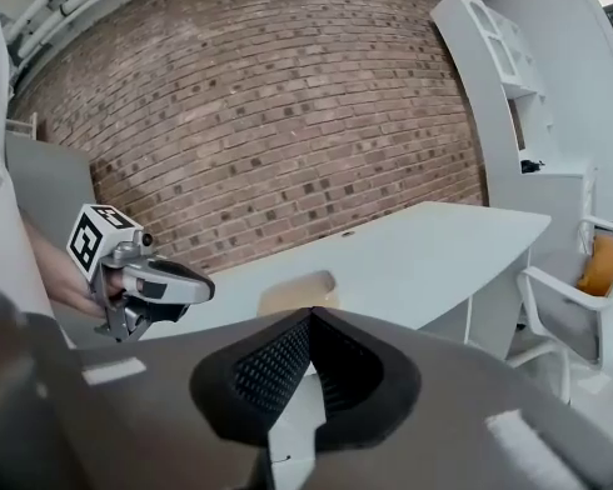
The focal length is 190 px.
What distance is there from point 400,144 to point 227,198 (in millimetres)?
850

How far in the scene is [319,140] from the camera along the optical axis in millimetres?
729

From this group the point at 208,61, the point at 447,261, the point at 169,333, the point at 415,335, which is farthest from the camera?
the point at 208,61

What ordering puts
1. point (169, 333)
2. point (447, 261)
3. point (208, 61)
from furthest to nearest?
point (208, 61), point (169, 333), point (447, 261)

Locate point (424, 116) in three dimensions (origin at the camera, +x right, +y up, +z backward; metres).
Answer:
(0.624, 0.658, -0.748)

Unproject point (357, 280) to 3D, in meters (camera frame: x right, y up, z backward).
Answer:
(0.122, -0.089, -0.453)

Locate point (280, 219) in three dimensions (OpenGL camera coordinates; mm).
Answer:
(-111, 109, -802)

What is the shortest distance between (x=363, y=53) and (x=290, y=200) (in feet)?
2.745

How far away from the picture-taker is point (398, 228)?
660 mm

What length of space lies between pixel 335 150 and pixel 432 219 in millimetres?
489

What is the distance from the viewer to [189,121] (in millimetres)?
633

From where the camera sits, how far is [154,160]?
65.5 centimetres

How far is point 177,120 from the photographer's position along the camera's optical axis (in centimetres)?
62.2

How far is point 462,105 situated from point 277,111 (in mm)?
1118

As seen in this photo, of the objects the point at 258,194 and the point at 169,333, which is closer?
the point at 169,333

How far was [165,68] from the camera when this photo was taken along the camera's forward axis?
0.532m

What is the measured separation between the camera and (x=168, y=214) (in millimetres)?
728

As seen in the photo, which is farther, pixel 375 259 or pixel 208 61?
pixel 208 61

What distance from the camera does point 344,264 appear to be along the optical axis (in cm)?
55.1

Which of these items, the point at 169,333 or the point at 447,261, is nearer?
the point at 447,261

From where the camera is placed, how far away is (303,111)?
0.686m

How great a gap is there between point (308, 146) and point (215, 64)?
58.6 centimetres

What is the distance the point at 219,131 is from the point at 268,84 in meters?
0.297
